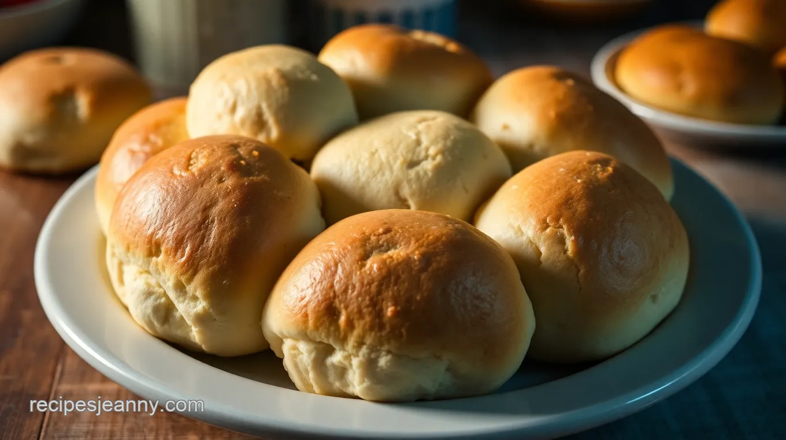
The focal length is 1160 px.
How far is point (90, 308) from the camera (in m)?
0.40
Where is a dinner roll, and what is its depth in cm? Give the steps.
Location: (399, 311)
Endpoints: (265, 311), (531, 309)
Size in the image = √((531 − 265)² + (311 − 309)²) = 266 px
Actual size ≈ 8.2 cm
Depth = focal length × actual size / size in the image = 1160 × 8.2 / 266 = 35.8 cm
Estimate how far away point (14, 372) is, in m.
0.43
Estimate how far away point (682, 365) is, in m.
0.37
